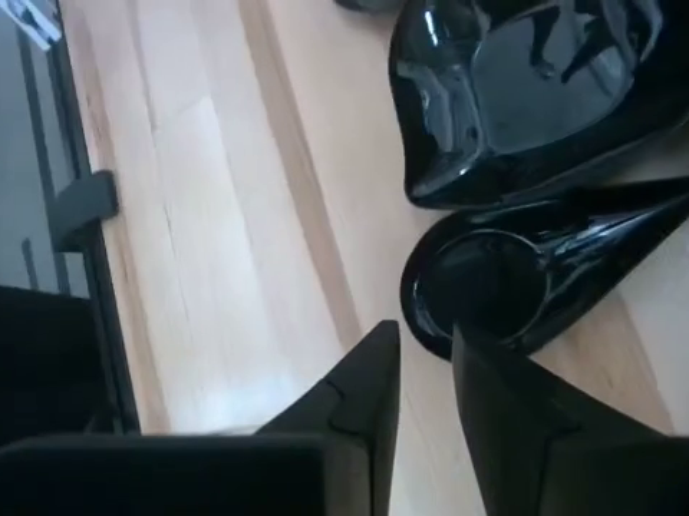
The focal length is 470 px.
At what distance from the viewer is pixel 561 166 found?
122 millimetres

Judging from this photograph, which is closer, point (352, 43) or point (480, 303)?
point (480, 303)

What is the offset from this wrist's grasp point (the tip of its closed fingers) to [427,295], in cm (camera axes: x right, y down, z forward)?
(0.8, -0.7, 4.5)

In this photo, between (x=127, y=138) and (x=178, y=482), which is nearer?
(x=178, y=482)

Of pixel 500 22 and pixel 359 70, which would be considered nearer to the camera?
pixel 500 22

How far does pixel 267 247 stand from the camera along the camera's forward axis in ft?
0.714

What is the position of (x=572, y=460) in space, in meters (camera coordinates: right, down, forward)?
(0.026, 0.024, 0.052)

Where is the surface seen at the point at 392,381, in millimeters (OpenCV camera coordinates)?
(8, 22, 81)

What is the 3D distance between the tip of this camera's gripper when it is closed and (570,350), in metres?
0.062

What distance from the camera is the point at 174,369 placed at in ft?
0.843

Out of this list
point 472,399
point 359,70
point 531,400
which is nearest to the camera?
point 531,400

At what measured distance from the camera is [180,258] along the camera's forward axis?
0.255m

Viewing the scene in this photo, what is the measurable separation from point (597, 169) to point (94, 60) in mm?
306

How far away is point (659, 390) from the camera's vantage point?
0.127 m

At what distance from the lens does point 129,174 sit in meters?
0.282

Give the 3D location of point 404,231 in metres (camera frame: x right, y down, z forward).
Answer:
(0.023, -0.010, 0.176)

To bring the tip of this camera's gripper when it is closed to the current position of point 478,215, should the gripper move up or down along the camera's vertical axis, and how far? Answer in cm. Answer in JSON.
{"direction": "up", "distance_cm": 3.2}

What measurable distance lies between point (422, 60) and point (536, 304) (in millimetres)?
81

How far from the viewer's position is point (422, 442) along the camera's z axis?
17.0cm

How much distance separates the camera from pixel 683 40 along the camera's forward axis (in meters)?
0.103

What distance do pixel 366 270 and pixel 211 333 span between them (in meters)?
0.098

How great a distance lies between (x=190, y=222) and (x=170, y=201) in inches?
0.82

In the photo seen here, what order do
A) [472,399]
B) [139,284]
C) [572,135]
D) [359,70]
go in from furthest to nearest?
1. [139,284]
2. [359,70]
3. [572,135]
4. [472,399]

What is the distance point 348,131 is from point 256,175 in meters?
0.054

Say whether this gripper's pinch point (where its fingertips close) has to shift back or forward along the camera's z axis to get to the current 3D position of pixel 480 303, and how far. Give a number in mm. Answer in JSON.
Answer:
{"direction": "forward", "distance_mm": 35}

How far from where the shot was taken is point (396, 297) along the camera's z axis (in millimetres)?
178

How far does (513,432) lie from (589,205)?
82 millimetres
